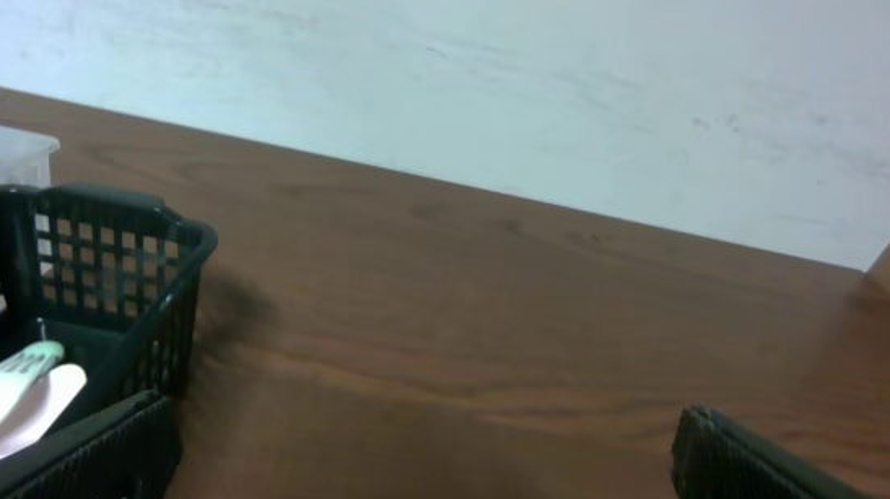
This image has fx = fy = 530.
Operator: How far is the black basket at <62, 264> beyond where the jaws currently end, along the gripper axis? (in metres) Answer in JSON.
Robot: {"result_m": 0.195}
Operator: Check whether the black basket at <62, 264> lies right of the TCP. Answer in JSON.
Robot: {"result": false}
